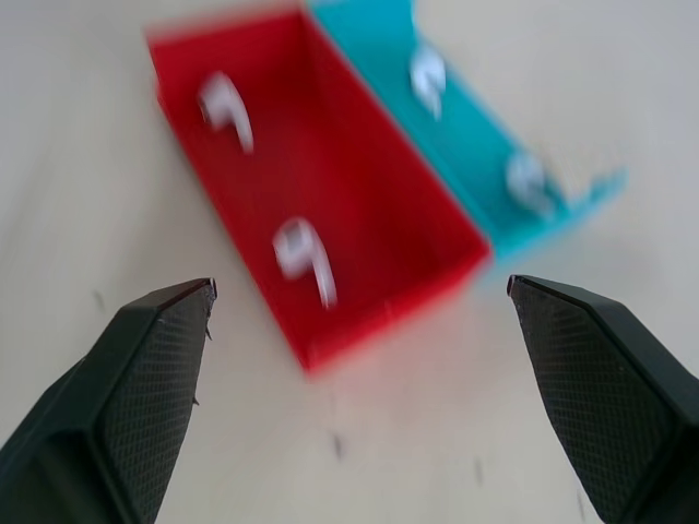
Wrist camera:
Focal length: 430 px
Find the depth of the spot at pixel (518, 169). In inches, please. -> 9.9 inches
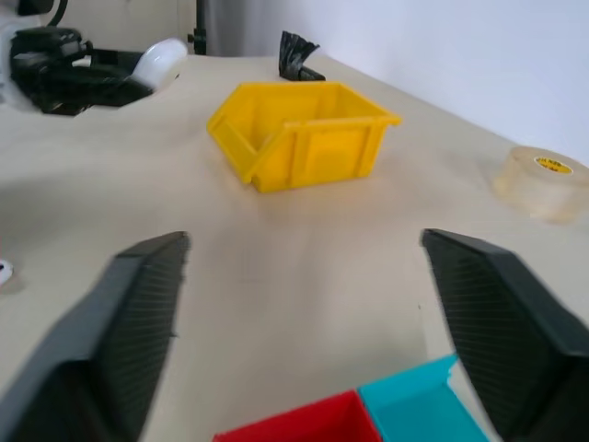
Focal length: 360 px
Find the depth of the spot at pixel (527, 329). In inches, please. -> 2.4 inches
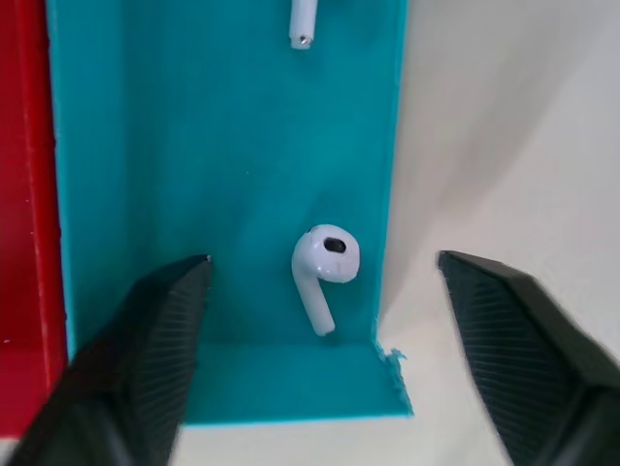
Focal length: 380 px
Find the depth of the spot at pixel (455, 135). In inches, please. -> 4.9 inches
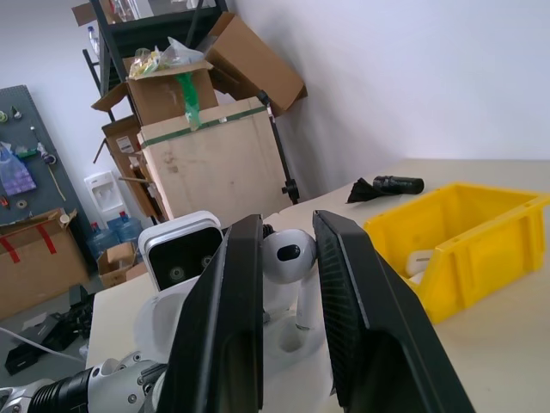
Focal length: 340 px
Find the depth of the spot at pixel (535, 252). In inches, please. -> 14.7 inches
